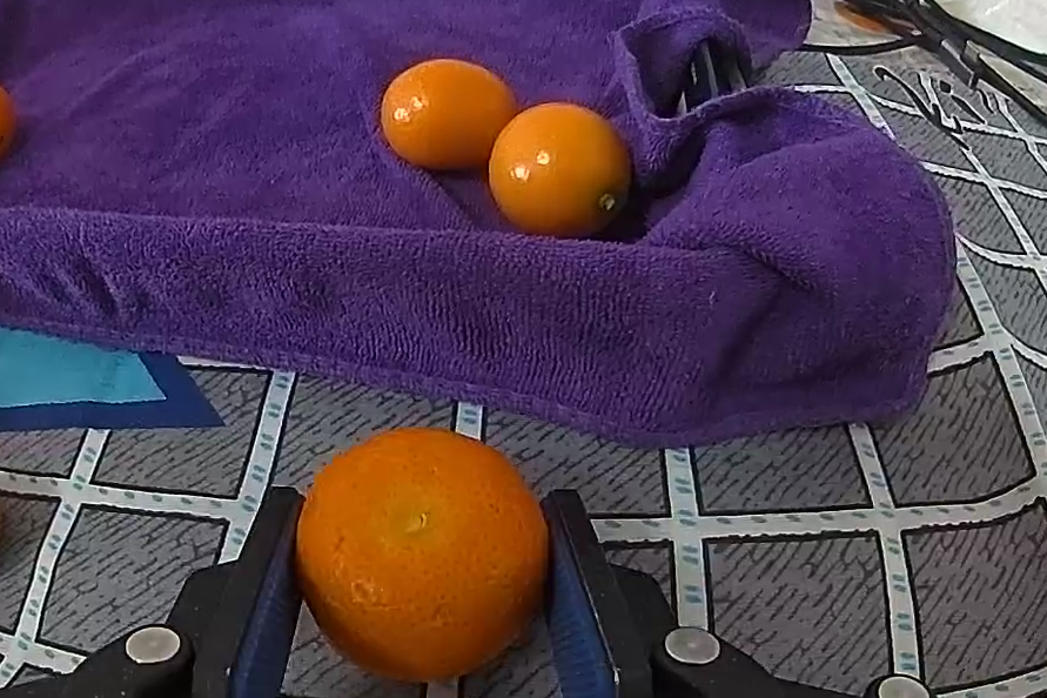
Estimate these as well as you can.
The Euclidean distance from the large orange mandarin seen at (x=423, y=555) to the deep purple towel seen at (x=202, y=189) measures 14.8 centimeters.
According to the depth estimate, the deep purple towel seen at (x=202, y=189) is 20.7 centimeters from the camera.
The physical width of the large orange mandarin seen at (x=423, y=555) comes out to 3.7 centimeters.
